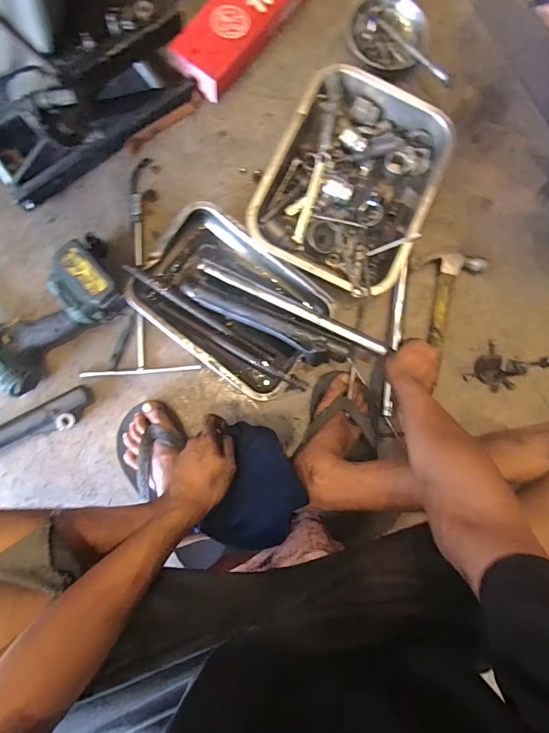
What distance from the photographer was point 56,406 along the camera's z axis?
0.64 metres

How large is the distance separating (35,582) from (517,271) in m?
0.88

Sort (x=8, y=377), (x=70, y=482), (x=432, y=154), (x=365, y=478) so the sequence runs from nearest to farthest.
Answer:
(x=365, y=478) < (x=8, y=377) < (x=70, y=482) < (x=432, y=154)

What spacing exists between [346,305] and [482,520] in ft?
1.50

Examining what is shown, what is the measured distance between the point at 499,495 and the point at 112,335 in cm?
60.4

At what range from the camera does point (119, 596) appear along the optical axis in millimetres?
356

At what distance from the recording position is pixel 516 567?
0.28 meters

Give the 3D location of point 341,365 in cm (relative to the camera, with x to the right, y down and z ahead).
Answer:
(12.0, -0.1, 69.4)

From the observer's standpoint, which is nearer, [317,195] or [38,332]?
[38,332]

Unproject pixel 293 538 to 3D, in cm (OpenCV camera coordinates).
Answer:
(2.9, 25.8, 58.5)

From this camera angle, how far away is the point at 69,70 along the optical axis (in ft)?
1.57

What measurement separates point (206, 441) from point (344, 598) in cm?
23.7

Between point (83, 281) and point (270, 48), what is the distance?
581mm

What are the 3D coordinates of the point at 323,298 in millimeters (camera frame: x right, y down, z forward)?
(83, -115, 659)

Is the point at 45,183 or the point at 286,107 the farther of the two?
the point at 286,107

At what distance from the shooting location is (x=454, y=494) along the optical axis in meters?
0.36

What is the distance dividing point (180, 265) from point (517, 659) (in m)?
0.64

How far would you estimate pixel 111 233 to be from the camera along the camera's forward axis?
0.67 metres

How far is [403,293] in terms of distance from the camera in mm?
694

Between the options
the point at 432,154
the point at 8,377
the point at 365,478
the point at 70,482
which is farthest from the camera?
the point at 432,154

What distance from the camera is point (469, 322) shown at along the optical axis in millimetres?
723

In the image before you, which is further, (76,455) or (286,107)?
(286,107)

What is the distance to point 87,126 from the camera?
522 millimetres
